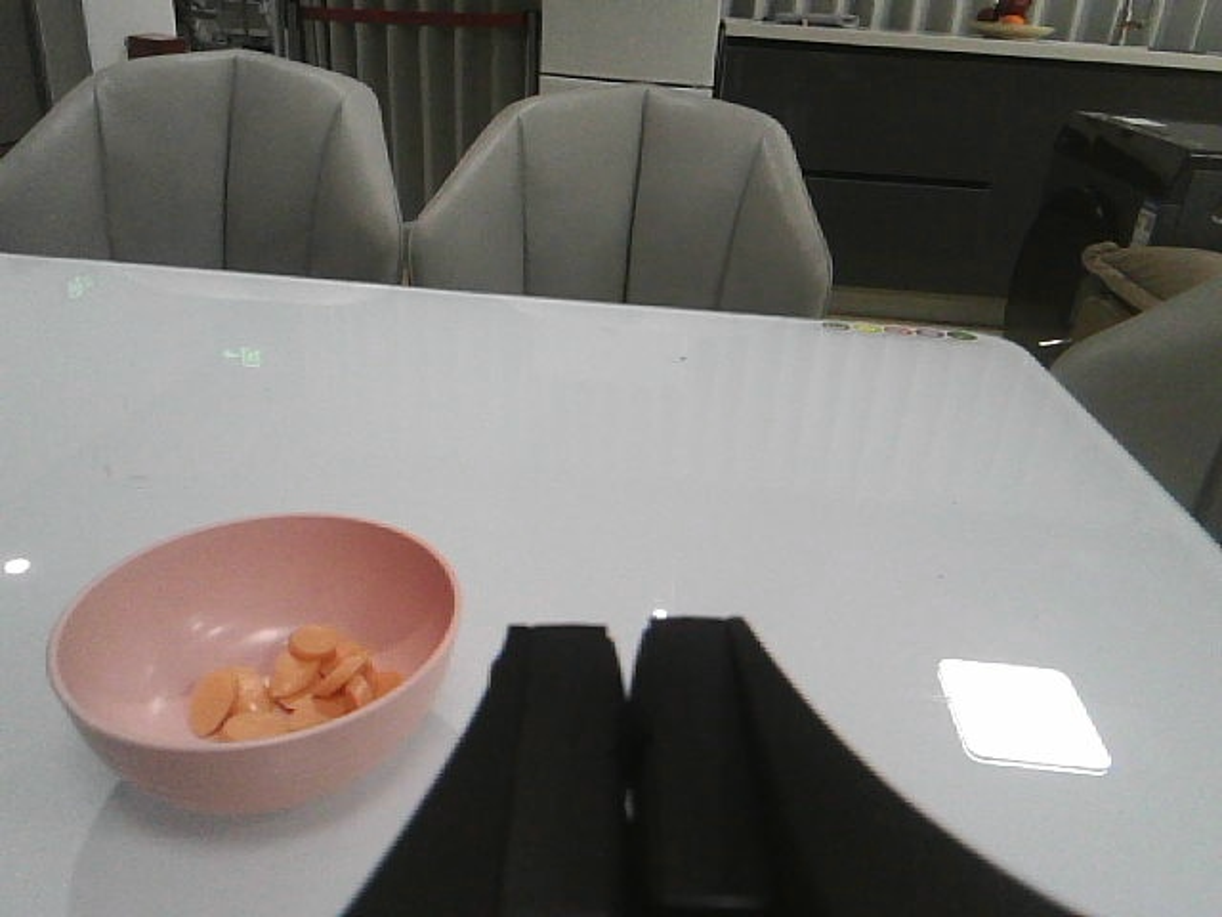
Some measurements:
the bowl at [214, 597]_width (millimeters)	133
